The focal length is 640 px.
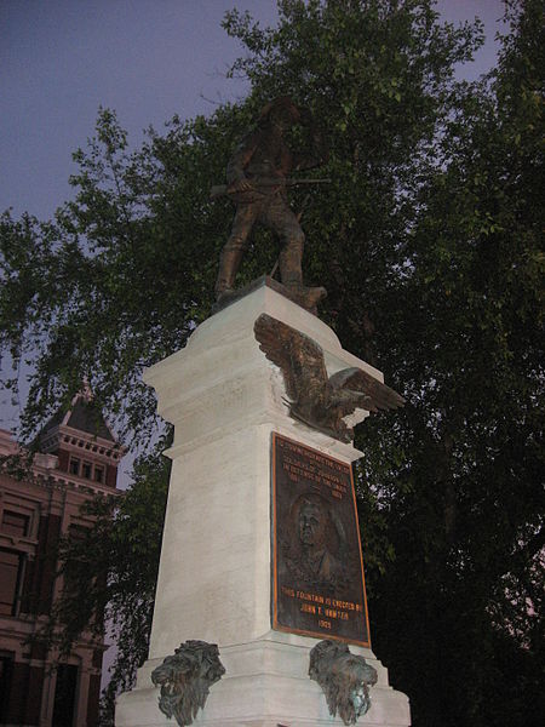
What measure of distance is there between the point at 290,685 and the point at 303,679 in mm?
163

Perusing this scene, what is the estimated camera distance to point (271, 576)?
14.8 ft

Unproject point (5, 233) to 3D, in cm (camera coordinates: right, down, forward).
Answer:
(-643, -313, 1549)

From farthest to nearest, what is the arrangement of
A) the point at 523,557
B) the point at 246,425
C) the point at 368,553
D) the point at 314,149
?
the point at 523,557 → the point at 368,553 → the point at 314,149 → the point at 246,425

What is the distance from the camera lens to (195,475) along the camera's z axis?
5.42 m

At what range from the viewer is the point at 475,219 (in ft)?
34.9

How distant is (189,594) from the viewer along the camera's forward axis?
16.0ft

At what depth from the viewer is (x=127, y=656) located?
16.6m

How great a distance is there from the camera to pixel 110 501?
59.8 feet

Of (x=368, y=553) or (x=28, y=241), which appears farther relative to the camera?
(x=28, y=241)

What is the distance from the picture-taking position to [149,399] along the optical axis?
53.4 feet

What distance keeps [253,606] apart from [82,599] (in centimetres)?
1505

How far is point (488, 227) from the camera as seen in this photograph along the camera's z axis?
11812 millimetres

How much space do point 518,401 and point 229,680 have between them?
10082 mm

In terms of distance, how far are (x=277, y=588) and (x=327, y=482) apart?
48.7 inches

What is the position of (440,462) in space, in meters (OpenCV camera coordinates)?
(3.32, 1.95, 12.73)

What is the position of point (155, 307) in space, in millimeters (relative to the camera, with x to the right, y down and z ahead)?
(-2673, -1288, 14719)

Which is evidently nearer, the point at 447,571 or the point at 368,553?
the point at 368,553

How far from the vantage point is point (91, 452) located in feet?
138

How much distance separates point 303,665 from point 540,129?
1087 cm

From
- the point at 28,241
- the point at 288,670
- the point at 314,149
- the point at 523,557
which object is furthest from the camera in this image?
the point at 28,241

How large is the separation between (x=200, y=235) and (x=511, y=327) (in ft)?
22.6

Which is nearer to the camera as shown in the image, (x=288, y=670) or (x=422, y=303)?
(x=288, y=670)
